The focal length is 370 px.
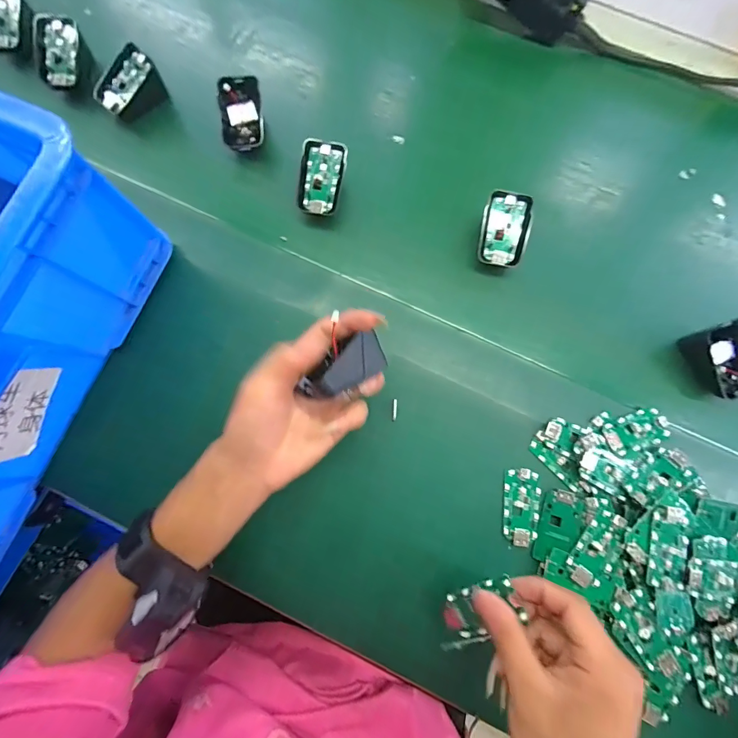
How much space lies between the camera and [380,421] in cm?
36.4

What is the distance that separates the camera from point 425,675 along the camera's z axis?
295mm

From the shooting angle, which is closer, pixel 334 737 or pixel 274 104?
pixel 334 737

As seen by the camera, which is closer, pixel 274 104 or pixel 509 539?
pixel 509 539

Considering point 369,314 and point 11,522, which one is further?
point 11,522

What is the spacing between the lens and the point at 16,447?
30.2 centimetres

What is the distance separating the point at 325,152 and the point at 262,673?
20.08 inches

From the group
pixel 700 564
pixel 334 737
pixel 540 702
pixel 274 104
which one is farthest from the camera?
pixel 274 104

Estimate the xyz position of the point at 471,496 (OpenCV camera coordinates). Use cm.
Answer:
(9.3, 11.6, 34.1)

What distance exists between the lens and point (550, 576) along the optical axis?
0.31 metres

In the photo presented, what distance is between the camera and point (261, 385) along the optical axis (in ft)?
0.77

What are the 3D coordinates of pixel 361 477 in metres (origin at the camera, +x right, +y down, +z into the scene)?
(-0.007, 0.104, 0.358)

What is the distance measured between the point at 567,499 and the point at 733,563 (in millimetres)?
133

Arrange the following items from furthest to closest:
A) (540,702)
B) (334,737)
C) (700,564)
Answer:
1. (334,737)
2. (700,564)
3. (540,702)

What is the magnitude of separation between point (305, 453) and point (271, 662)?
0.25m

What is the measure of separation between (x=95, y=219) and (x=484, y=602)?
0.40m

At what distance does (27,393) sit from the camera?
293 millimetres

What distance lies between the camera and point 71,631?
0.864ft

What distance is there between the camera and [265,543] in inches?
12.77

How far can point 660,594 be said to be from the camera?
0.972 ft

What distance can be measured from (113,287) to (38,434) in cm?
14.0

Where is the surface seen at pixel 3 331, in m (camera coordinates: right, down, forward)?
(-0.238, -0.025, 0.243)

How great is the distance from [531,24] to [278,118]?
0.32 metres
